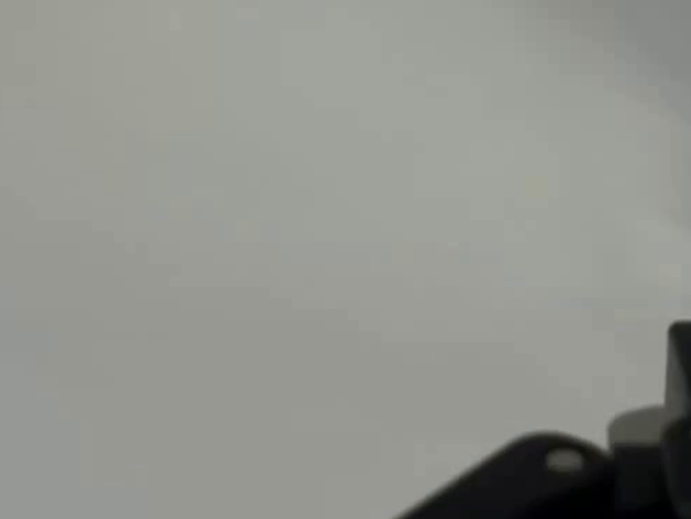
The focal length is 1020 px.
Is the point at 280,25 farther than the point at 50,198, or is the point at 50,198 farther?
the point at 50,198

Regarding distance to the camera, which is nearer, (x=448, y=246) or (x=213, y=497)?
(x=448, y=246)

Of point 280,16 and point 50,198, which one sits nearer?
point 280,16

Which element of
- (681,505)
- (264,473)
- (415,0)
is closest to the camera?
(681,505)

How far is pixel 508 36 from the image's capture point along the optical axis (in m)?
0.18

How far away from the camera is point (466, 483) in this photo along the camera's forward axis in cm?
11.5

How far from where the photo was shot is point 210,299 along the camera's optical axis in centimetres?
23.2

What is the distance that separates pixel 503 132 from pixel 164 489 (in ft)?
0.45

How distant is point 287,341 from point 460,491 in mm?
120

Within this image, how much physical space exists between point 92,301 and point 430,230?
8.3 cm

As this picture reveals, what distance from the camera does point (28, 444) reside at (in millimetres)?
275

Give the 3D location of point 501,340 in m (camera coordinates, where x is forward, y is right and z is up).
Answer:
(0.212, 0.032, -0.017)

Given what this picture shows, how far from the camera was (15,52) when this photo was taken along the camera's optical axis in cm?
21.5

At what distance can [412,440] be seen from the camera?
9.22 inches

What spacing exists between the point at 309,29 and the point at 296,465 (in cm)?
10.9

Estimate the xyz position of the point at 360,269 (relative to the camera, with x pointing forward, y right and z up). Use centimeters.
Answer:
(21.5, 0.4, -0.2)

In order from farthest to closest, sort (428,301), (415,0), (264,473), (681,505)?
(264,473), (428,301), (415,0), (681,505)

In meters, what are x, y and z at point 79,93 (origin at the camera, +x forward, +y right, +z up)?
(0.215, -0.050, 0.032)

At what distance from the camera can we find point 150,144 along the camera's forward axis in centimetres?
21.6

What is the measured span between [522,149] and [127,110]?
0.258 ft

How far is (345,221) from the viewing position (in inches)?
8.26

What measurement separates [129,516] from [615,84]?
0.572ft

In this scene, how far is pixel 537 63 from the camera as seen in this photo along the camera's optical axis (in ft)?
0.58
